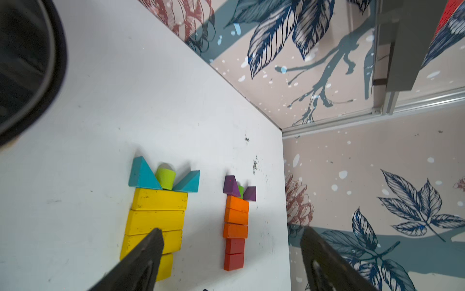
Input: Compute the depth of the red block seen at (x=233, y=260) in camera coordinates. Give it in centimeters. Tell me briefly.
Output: It's 38.3 centimetres away.
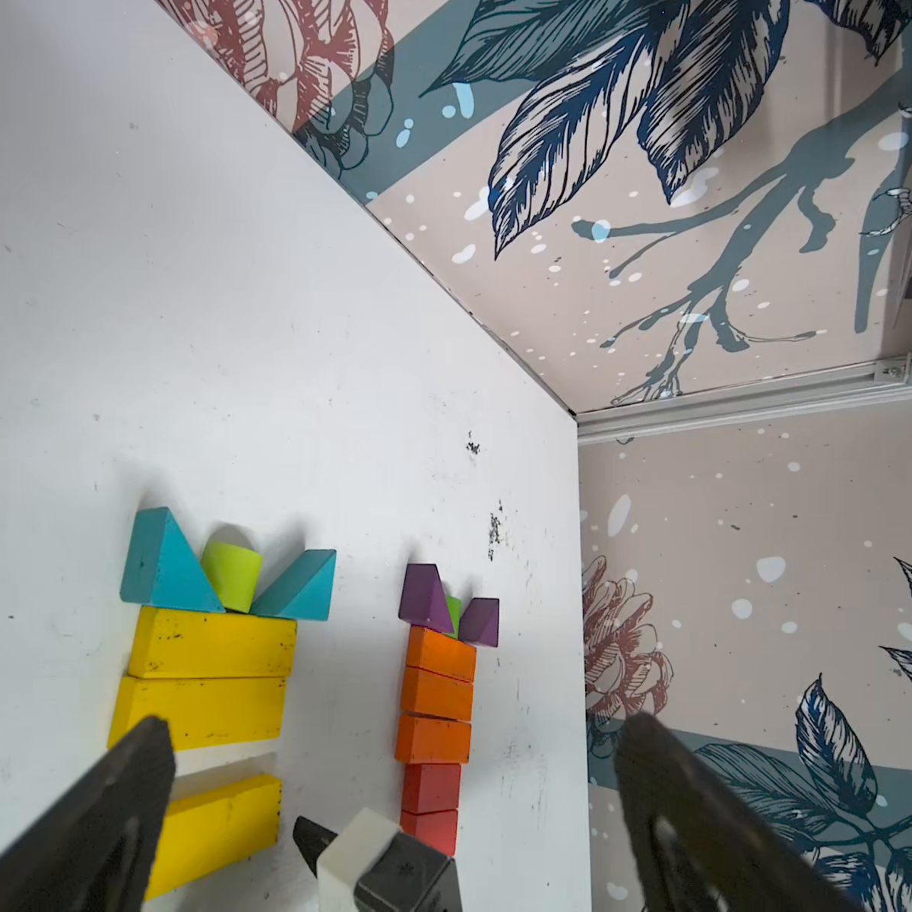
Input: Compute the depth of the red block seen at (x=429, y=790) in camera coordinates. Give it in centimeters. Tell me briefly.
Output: It's 39.1 centimetres away.
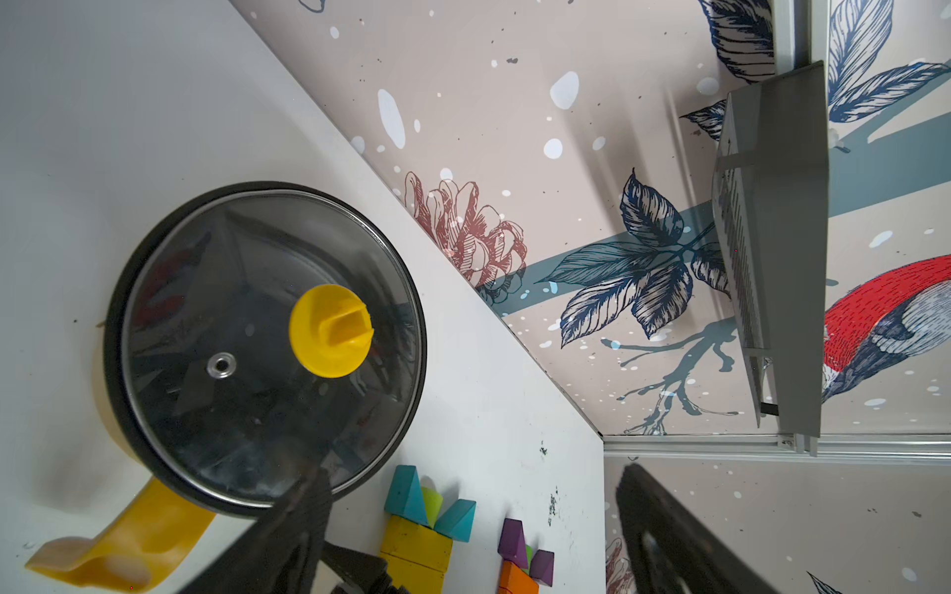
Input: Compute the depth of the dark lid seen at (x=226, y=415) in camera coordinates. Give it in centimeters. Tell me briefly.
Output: It's 14.8 centimetres away.
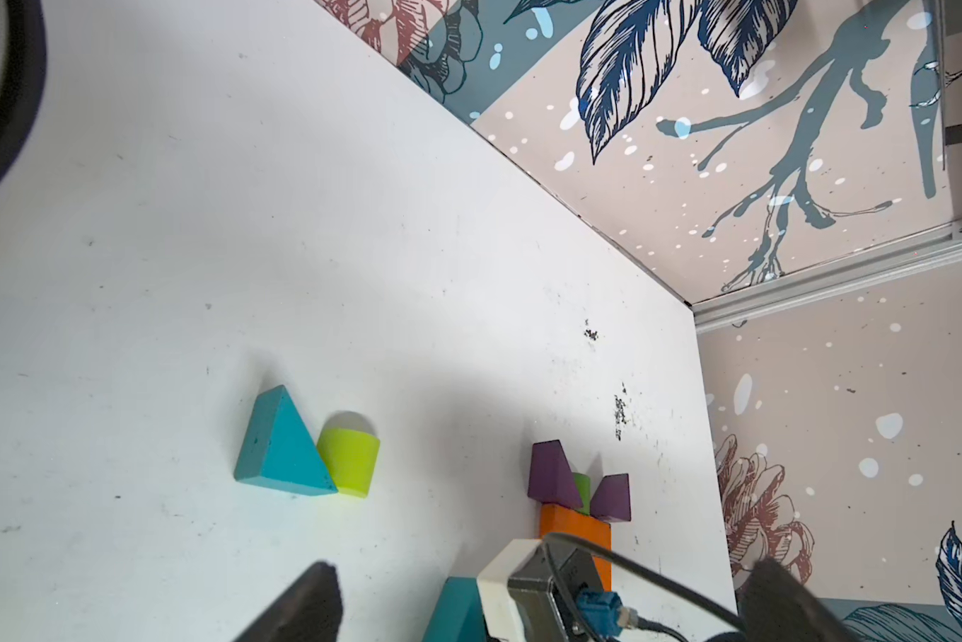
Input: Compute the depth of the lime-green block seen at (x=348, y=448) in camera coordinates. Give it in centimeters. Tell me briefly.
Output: It's 26.3 centimetres away.
